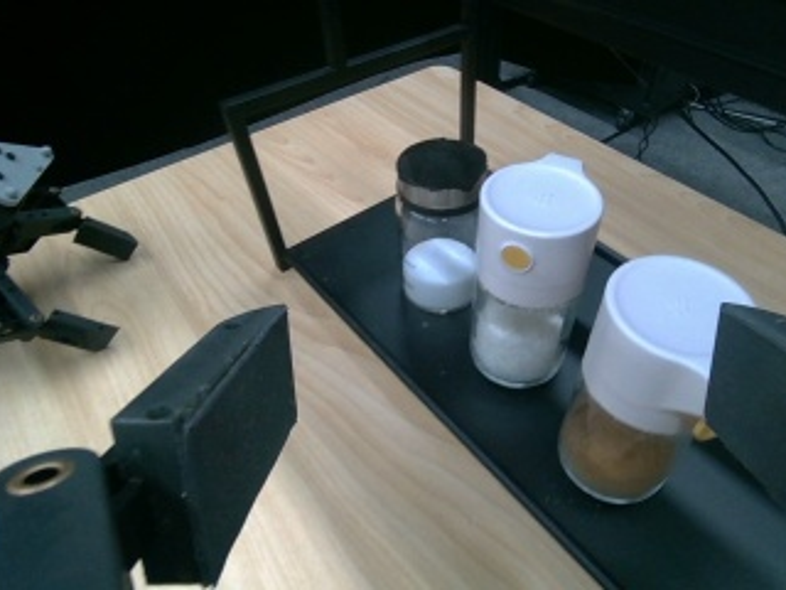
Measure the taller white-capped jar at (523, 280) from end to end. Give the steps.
Real span ≈ 13.6 cm
Edge pixels: (500, 382), (553, 152)
Apparent span = √((553 − 500)² + (382 − 152)²) = 236 px
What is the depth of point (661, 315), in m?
0.206
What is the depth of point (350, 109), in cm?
60.5
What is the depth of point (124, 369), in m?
0.361
